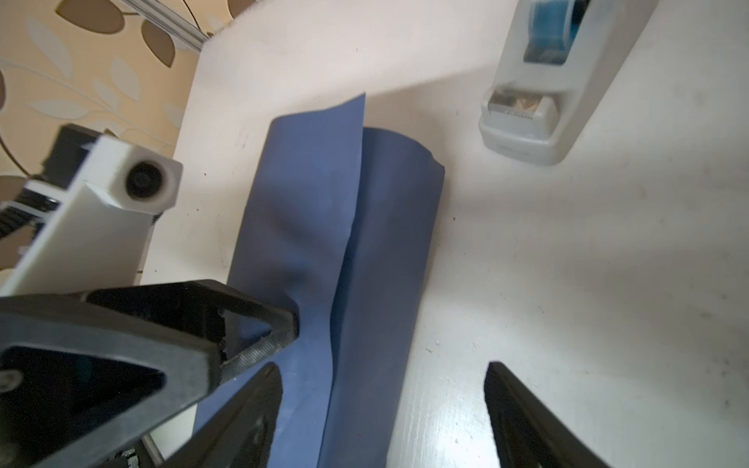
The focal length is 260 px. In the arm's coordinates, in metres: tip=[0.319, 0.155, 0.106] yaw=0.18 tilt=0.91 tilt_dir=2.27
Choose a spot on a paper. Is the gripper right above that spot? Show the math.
Paper: pixel (324, 226)
Where the gripper would land: (457, 347)
Error right in the picture: about -0.050 m
Error up in the picture: about 0.066 m
Picture right, in the arm's axes = (cos(yaw), sin(yaw)) = (cos(0.18), sin(0.18)) = (0.984, 0.179)
Picture up, in the arm's axes = (-sin(yaw), cos(yaw)) = (-0.179, 0.984)
Move = error right * picture right + error up * picture up = -0.050 * (0.984, 0.179) + 0.066 * (-0.179, 0.984) = (-0.061, 0.056) m
New position = tip + move = (0.319, 0.155) + (-0.061, 0.056) = (0.258, 0.211) m
Length of the move = sqrt((-0.061)^2 + 0.056^2) = 0.083 m
Lined up (within 0.02 m)? 0.083 >= 0.02, so no
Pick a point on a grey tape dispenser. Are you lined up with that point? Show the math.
Grey tape dispenser: pixel (547, 81)
Where the gripper would land: (457, 347)
Error right in the picture: about 0.072 m
Error up in the picture: about 0.132 m
Picture right, in the arm's axes = (cos(yaw), sin(yaw)) = (cos(0.18), sin(0.18)) = (0.984, 0.179)
Picture up, in the arm's axes = (-sin(yaw), cos(yaw)) = (-0.179, 0.984)
Move = error right * picture right + error up * picture up = 0.072 * (0.984, 0.179) + 0.132 * (-0.179, 0.984) = (0.047, 0.143) m
New position = tip + move = (0.319, 0.155) + (0.047, 0.143) = (0.366, 0.298) m
Length of the move = sqrt(0.047^2 + 0.143^2) = 0.151 m
Lined up (within 0.02 m)? 0.151 >= 0.02, so no
